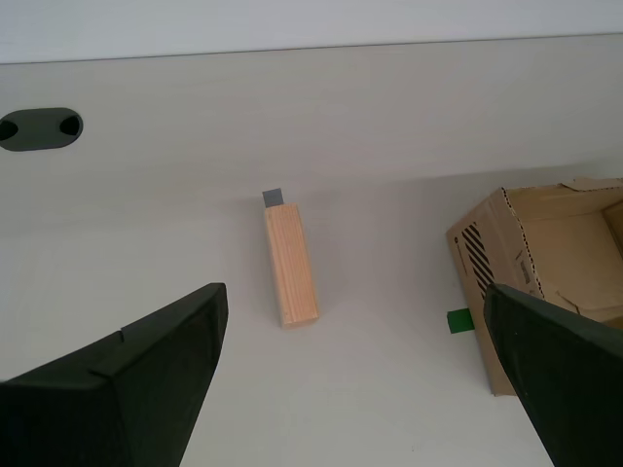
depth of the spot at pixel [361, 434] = 395 mm
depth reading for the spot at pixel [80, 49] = 475 mm
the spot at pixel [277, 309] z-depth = 428 mm
